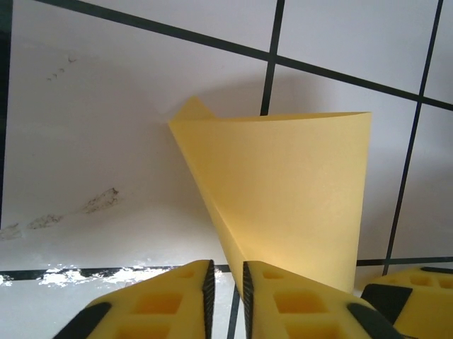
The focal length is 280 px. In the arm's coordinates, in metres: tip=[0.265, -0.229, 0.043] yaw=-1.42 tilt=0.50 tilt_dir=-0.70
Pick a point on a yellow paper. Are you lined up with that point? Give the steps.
Yellow paper: at (280, 178)
Spot straight below the gripper: (199, 236)
Gap right in the picture ≈ 0.030 m
Gap up in the picture ≈ 0.028 m
Picture right, in the arm's axes = (cos(yaw), sin(yaw)) = (cos(-1.42), sin(-1.42)) = (0.150, -0.989)
Picture up, in the arm's axes = (-sin(yaw), cos(yaw)) = (0.989, 0.150)
Move = gap right × picture right + gap up × picture up = 0.030 × (0.150, -0.989) + 0.028 × (0.989, 0.150) = (0.032, -0.025) m
Target = tip + move = (0.265, -0.229) + (0.032, -0.025) = (0.297, -0.254) m
Length of the move = √(0.032² + (-0.025)²) = 0.041 m
Lined up (within 0.02 m)? 0.041 ≥ 0.02, so no
